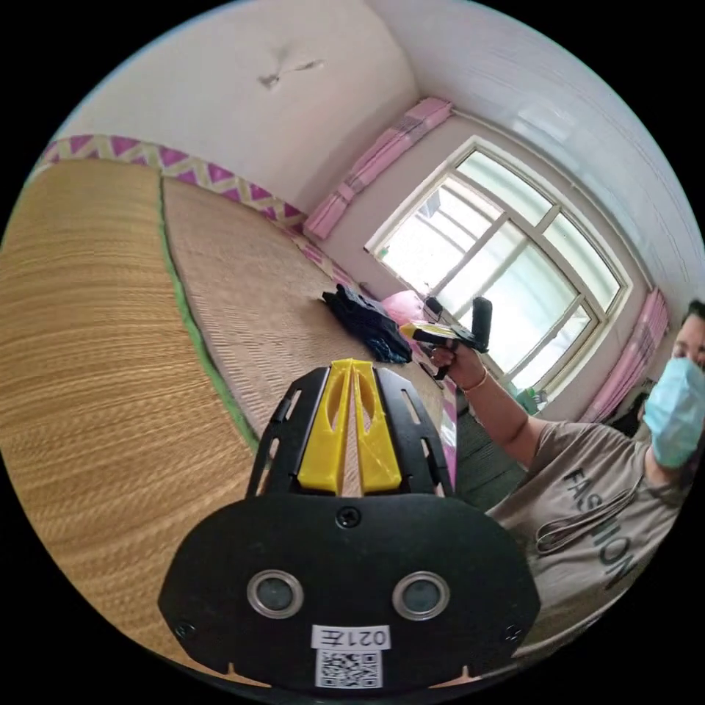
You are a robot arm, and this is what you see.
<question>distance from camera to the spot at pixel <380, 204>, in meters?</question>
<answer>1.835 m.</answer>
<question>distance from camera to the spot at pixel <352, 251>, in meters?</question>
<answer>2.023 m.</answer>
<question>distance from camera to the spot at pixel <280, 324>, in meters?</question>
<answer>0.511 m.</answer>
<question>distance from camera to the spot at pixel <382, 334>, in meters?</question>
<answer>0.826 m.</answer>
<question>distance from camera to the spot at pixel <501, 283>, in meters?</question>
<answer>1.654 m.</answer>
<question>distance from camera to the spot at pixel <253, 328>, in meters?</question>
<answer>0.420 m.</answer>
